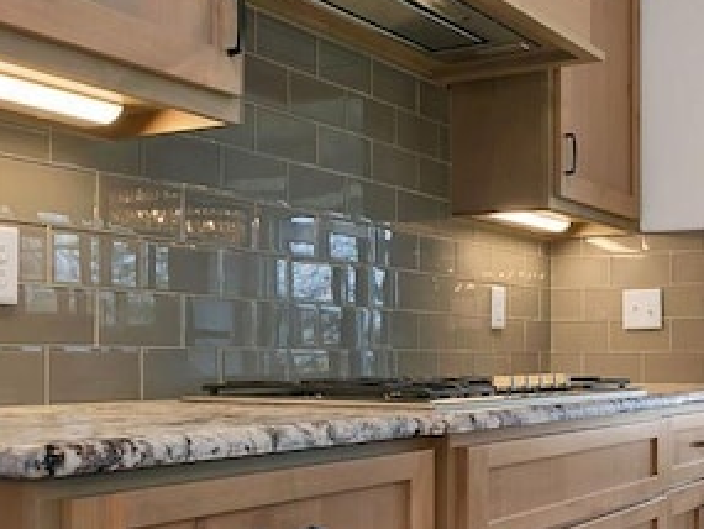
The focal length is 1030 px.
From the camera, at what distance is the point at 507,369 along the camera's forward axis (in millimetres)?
2852

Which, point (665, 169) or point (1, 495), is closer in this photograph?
point (1, 495)

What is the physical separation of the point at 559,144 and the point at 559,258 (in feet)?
2.00

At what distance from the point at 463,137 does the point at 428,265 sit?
36 centimetres

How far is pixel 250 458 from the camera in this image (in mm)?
1203

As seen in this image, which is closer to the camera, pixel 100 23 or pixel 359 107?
pixel 100 23

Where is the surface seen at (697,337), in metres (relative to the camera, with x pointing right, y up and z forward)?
(0.99, -0.21, 2.83)

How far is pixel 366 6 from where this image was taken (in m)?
2.08

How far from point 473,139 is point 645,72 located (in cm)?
69

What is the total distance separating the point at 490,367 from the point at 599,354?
0.42 meters

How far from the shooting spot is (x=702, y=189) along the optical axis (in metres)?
2.85

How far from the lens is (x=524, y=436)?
65.9 inches

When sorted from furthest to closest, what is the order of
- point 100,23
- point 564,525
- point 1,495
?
point 564,525 → point 100,23 → point 1,495

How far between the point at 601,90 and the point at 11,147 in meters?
1.65

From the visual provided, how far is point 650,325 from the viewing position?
2906 mm

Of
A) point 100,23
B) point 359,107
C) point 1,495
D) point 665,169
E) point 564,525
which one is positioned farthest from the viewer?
point 665,169

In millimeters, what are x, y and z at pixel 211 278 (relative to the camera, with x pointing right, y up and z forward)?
(-258, -28, 2004)

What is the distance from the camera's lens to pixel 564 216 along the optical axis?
107 inches

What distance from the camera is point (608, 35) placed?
9.29ft

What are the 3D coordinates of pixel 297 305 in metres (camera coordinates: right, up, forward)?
(-0.11, -0.09, 2.19)

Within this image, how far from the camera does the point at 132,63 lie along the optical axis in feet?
4.86

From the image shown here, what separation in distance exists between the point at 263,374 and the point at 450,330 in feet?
2.30
